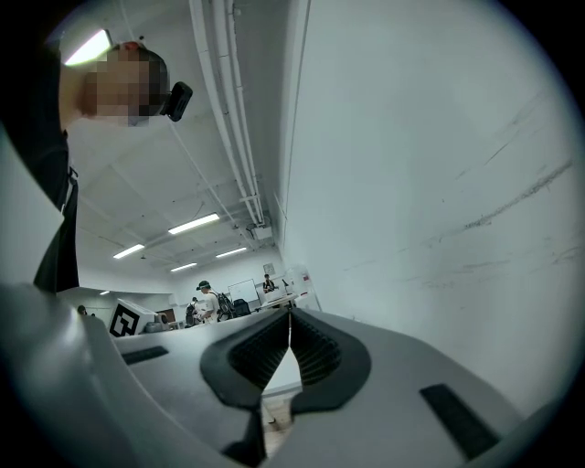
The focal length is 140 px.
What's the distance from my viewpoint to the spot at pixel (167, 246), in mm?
3675 mm

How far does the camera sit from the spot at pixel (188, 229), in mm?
3403 mm

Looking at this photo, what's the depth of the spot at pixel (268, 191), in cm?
307.3 cm

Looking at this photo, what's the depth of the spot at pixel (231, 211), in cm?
359.4 cm

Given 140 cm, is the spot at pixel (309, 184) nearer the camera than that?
Yes

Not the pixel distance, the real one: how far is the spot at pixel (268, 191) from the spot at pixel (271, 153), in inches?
50.0 in

